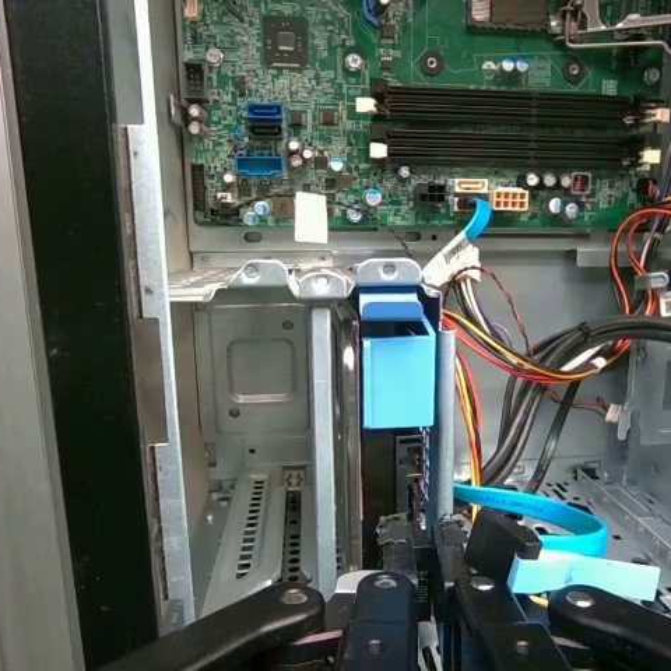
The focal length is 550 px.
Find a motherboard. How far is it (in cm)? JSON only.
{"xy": [403, 111], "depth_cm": 27.3}
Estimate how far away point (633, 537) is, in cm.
27.4
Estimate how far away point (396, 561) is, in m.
0.136
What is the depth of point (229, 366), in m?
0.306
